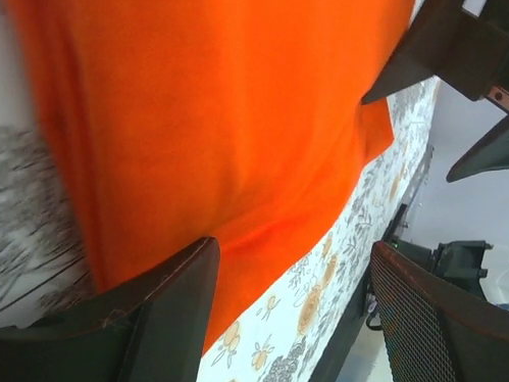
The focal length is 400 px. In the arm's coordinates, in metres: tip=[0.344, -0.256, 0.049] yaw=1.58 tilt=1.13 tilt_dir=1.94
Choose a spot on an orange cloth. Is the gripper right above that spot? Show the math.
Orange cloth: at (201, 78)
Going straight down, the gripper lands at: (229, 227)
Error right in the image: about -0.012 m
Error up in the image: about 0.062 m
Image right, in the arm's axes = (cos(yaw), sin(yaw)) = (cos(1.58), sin(1.58)) = (-0.009, 1.000)
Image up, in the arm's axes = (-sin(yaw), cos(yaw)) = (-1.000, -0.009)
Move = error right * image right + error up * image up = -0.012 * (-0.009, 1.000) + 0.062 * (-1.000, -0.009) = (-0.062, -0.013) m
Goal = tip + move = (0.344, -0.256) + (-0.062, -0.013) = (0.282, -0.269) m
Length of the move = sqrt((-0.062)^2 + (-0.013)^2) = 0.063 m
Lined up (within 0.02 m)? 0.063 >= 0.02, so no
